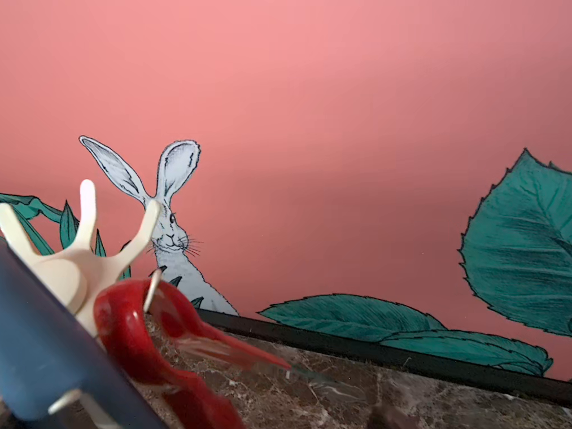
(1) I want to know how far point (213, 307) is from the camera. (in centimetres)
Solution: Depth: 61 centimetres.
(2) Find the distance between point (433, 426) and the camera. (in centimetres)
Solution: The depth is 47 centimetres.
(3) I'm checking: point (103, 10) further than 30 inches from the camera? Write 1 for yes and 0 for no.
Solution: 0
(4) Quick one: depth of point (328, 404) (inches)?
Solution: Looks like 19 inches.
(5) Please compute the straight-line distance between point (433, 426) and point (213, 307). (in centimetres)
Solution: Somewhere around 32 centimetres.
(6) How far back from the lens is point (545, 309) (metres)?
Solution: Maybe 0.47 metres.
